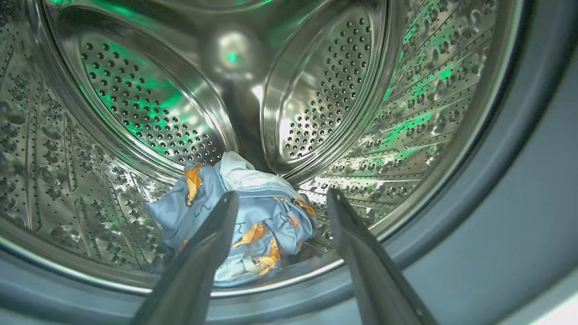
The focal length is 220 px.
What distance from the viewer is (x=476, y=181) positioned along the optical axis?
13.2 cm

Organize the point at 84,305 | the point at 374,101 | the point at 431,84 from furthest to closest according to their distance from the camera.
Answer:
the point at 374,101 → the point at 431,84 → the point at 84,305

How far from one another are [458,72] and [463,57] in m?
0.018

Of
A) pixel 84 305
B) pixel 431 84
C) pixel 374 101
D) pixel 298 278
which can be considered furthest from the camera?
pixel 374 101

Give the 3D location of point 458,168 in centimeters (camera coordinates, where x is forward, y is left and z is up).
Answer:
(14.5, -11.3, -0.7)

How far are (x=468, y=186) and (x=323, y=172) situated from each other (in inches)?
12.77

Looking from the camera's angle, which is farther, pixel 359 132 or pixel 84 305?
pixel 359 132

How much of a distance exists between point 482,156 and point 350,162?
29.0cm

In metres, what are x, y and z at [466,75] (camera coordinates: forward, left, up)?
(0.254, -0.210, 0.096)

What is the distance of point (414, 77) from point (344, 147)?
17.1 centimetres

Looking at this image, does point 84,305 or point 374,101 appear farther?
point 374,101

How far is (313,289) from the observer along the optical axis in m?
0.185

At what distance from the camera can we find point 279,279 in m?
0.200

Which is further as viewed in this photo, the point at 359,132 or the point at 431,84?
the point at 359,132

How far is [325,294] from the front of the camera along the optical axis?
17.7 centimetres

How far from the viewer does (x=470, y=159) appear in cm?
13.7

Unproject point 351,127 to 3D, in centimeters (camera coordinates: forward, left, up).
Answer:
(43.3, -12.6, 5.7)

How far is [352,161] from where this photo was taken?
0.418m

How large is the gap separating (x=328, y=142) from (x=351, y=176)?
0.305 feet

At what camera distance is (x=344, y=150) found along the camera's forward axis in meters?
0.442

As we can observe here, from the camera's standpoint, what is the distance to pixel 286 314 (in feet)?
0.570

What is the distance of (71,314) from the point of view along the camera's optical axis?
0.135m

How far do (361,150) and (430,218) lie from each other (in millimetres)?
266
